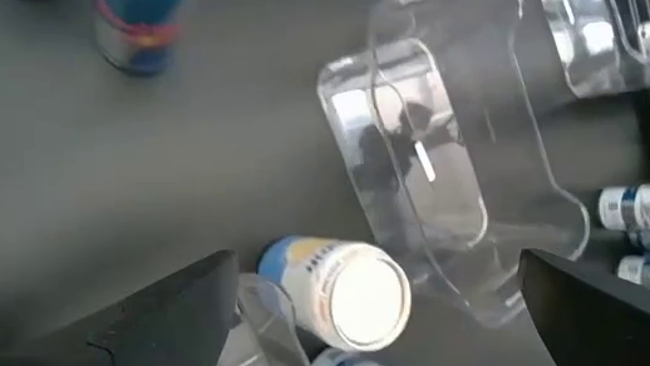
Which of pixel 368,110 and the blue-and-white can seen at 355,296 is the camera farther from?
pixel 368,110
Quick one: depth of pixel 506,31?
about 36.0 centimetres
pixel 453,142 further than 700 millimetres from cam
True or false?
false
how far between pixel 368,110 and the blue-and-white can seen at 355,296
about 20.3 centimetres
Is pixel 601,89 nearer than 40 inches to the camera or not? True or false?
true
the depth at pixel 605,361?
about 7.1 centimetres
